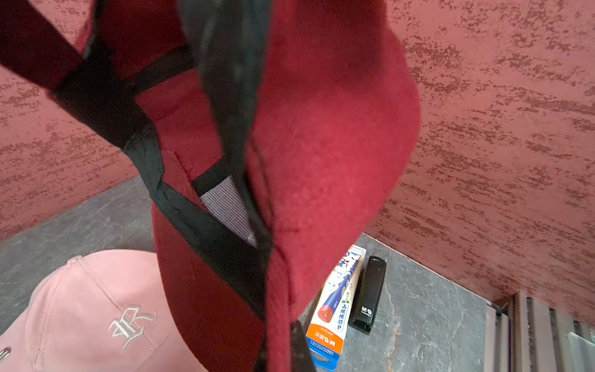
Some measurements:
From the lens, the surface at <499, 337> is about 38 cm away.
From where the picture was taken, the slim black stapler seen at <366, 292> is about 36 cm away.
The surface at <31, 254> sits 37 cm from the camera.
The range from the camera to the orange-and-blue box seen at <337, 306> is 36 cm.
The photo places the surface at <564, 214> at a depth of 36 cm.
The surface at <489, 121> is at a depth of 36 cm.
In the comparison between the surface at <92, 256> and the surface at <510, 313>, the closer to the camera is the surface at <92, 256>.
